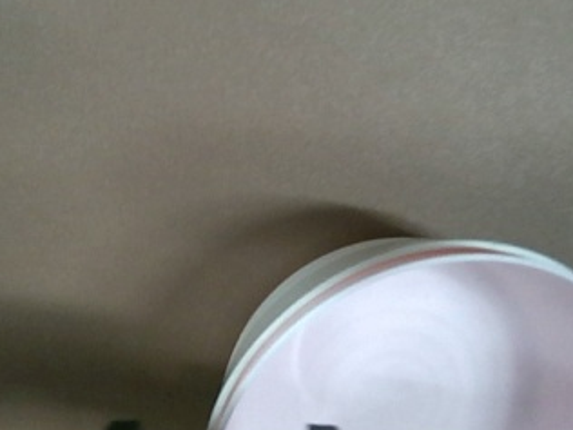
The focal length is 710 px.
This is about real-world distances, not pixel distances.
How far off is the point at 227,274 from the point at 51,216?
2.01 inches

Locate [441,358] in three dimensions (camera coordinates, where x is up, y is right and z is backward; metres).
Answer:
(-0.042, 0.045, -0.207)

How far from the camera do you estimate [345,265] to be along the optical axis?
7.35 inches

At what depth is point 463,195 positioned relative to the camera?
0.682 ft

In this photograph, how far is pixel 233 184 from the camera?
0.645 ft

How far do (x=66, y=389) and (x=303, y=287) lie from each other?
2.92 inches

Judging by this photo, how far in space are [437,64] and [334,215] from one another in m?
0.051

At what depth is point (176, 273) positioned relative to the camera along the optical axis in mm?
198

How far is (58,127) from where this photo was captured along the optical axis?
0.185 meters

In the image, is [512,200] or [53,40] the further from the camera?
[512,200]

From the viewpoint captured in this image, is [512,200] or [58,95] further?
[512,200]

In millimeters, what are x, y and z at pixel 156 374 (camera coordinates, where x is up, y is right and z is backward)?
(-46, -38, -202)

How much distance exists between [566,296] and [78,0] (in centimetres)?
15.1

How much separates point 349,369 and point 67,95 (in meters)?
0.109

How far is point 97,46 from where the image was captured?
18.3 cm

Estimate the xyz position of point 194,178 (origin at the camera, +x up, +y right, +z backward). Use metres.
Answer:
(0.010, -0.025, -0.194)

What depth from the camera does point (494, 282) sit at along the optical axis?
0.199 meters

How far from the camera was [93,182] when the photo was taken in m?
0.189

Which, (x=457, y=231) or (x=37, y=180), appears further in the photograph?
(x=457, y=231)

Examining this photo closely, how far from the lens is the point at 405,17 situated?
0.195 m

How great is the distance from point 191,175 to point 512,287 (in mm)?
95
